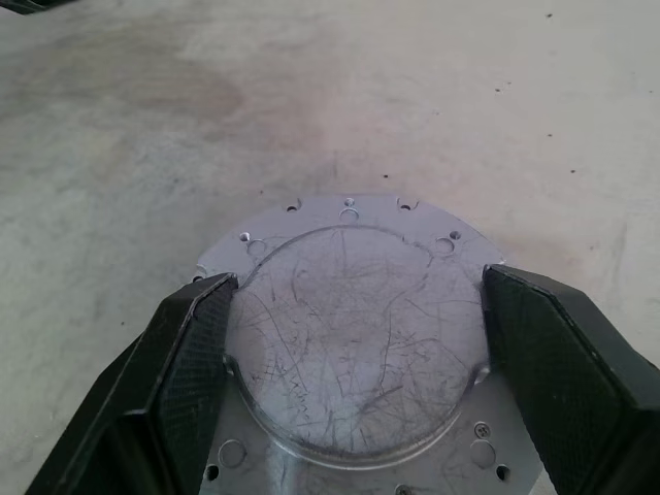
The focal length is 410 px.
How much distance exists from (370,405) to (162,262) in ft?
0.331

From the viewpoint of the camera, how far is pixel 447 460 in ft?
0.259

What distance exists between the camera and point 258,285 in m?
0.103

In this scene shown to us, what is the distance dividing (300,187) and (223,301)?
0.085m

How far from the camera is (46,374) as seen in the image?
129 millimetres

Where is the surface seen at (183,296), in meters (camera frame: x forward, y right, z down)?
(0.084, -0.029, 0.010)

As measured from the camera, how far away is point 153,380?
0.061 meters

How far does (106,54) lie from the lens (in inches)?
9.22

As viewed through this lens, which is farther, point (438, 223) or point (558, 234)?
point (558, 234)

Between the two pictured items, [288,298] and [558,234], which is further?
[558,234]

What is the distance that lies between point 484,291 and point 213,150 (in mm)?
134

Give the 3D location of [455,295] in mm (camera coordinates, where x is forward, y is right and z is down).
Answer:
(98, 31, 11)

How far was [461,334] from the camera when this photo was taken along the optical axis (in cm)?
9.2

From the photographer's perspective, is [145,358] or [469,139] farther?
[469,139]

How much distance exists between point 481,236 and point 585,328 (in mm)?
49

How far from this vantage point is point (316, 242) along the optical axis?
110mm

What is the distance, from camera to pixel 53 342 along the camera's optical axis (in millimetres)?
135

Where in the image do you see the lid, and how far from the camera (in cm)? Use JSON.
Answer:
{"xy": [351, 341], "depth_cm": 9.2}
